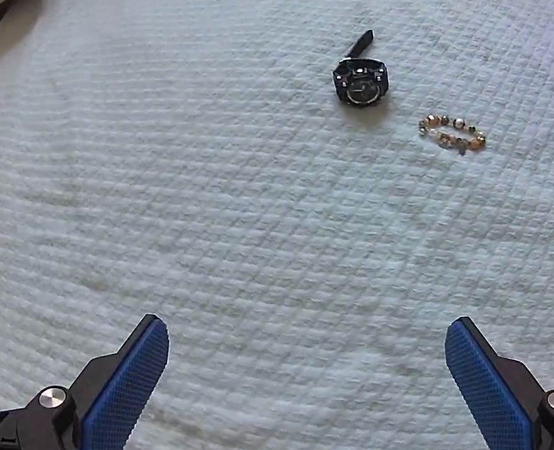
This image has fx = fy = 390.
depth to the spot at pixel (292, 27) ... 515 millimetres
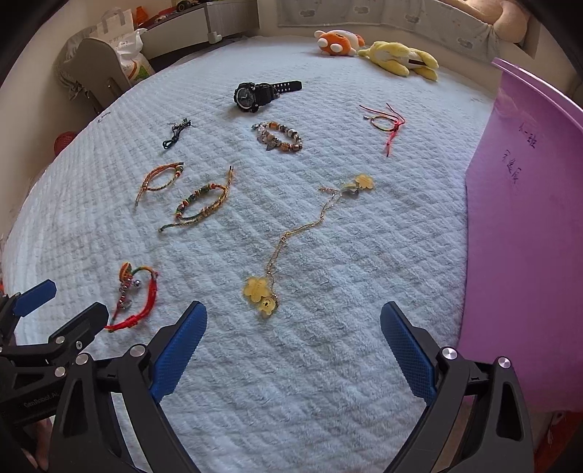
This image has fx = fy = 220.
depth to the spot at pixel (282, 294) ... 169 millimetres
